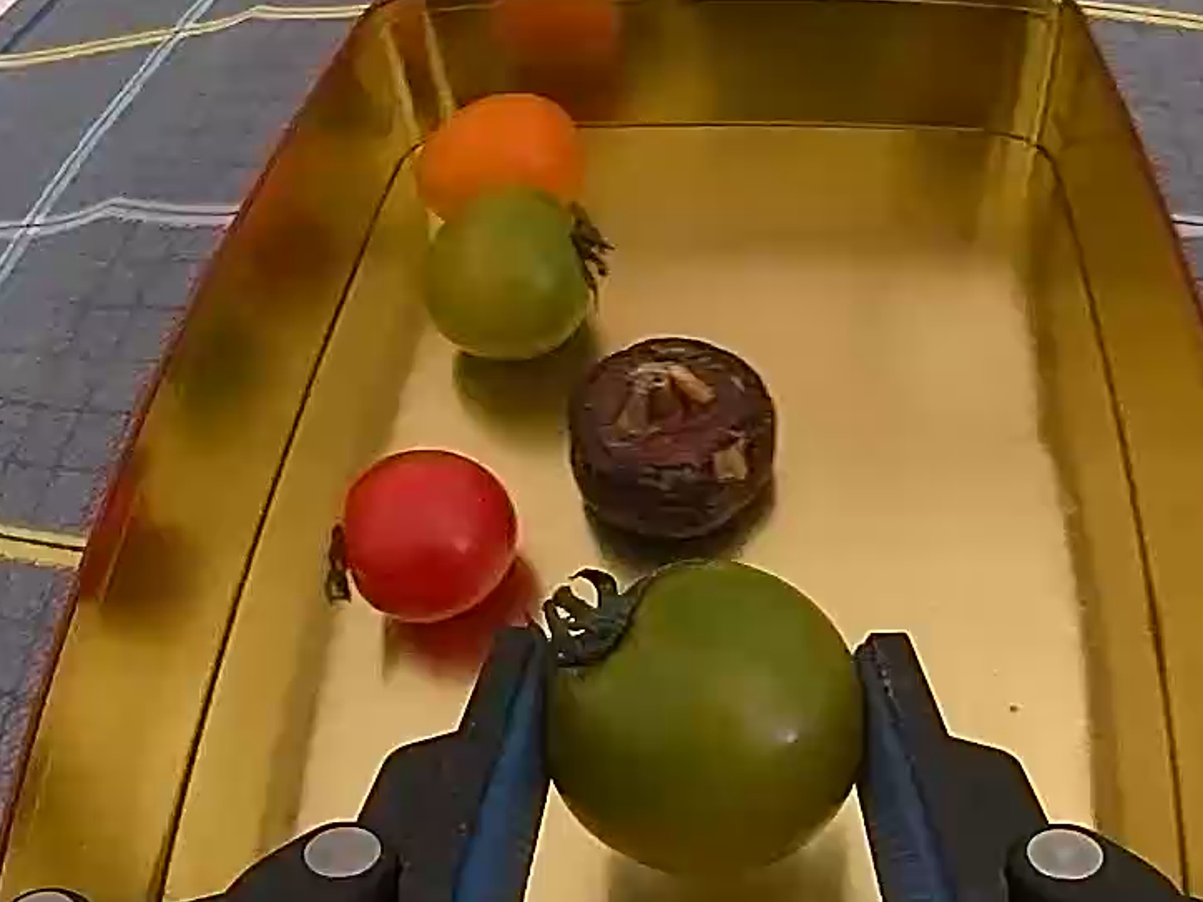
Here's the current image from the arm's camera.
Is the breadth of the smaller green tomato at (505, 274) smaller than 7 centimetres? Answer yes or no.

yes

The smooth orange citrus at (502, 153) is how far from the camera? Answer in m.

The camera is 0.222 metres from the smooth orange citrus at (502, 153).

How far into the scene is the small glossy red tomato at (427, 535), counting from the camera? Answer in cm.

16.5 centimetres.

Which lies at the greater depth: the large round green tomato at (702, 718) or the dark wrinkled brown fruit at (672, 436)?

The dark wrinkled brown fruit, it's more distant.

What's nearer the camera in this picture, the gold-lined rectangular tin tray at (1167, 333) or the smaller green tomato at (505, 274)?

The gold-lined rectangular tin tray is nearer.

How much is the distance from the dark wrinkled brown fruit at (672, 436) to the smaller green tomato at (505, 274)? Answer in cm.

My estimate is 5.0 centimetres.

